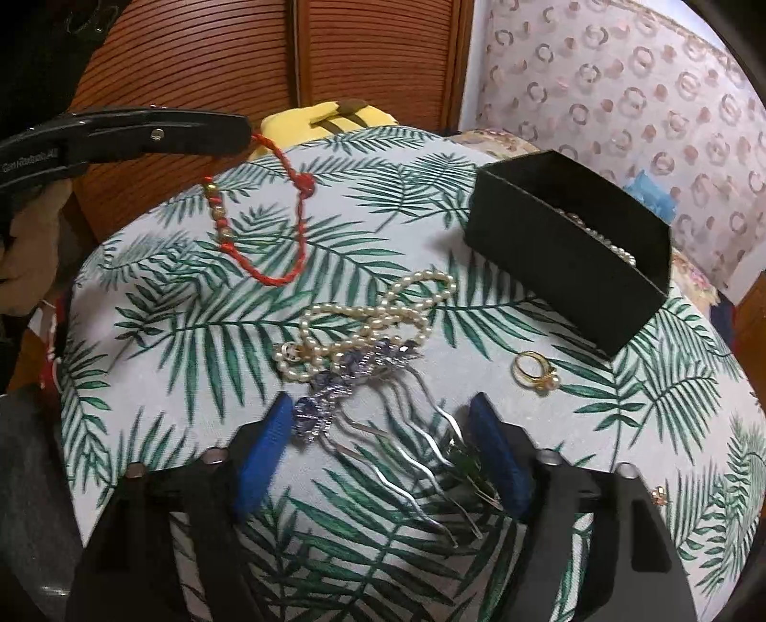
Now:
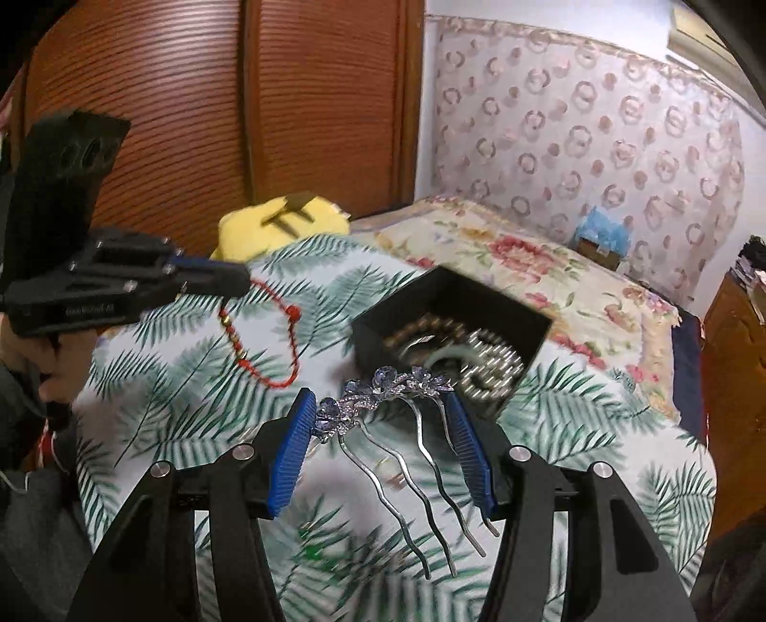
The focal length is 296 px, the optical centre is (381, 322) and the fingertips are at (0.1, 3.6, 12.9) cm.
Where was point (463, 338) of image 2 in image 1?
[582, 226]
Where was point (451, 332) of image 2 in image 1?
[568, 219]
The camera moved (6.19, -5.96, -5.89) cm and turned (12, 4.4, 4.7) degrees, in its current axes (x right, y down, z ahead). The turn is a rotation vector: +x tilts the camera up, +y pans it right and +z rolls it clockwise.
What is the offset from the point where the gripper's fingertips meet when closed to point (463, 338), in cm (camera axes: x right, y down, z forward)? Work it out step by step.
Same point in image 1: (582, 226)
Lens distortion: too large to triangulate
Depth ≈ 26.6 cm
Right of the camera ≈ 7.6 cm
Down from the camera ≈ 1.4 cm
From the fingertips = (right, down, depth) - fingertips = (7.6, 1.4, 26.6) - (0.1, 3.6, 12.9) = (7.5, -2.2, 13.7) cm
Between the fingers? no
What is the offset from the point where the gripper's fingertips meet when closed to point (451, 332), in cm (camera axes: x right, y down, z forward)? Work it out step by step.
Same point in image 1: (568, 219)
Lens distortion: too large to triangulate
Depth ≈ 27.5 cm
Right of the camera = (x - centre x) * depth / focal length = (451 - 381) * 27.5 / 296 = 6.5 cm
Down from the camera = (y - centre y) * depth / focal length = (332 - 322) * 27.5 / 296 = 0.9 cm
From the fingertips = (right, down, depth) - fingertips = (6.5, 0.9, 27.5) - (0.1, 3.6, 12.9) = (6.4, -2.7, 14.6) cm
Between the fingers? no
